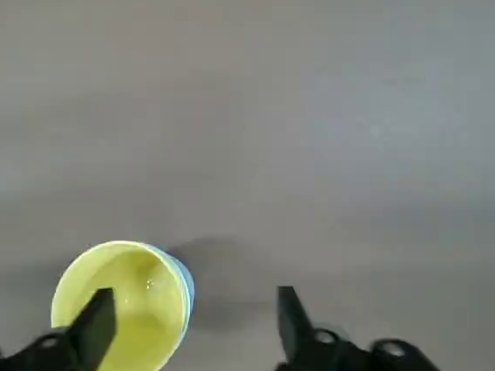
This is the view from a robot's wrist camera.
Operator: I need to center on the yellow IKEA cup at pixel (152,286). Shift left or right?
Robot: It's left for the yellow IKEA cup at pixel (152,286).
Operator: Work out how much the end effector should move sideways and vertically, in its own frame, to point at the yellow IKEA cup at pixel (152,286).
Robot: The in-plane displacement from the gripper axis to the yellow IKEA cup at pixel (152,286) amounts to 0.041 m to the left and 0.041 m down.
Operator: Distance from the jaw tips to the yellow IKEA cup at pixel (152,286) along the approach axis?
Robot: About 0.095 m along the axis.
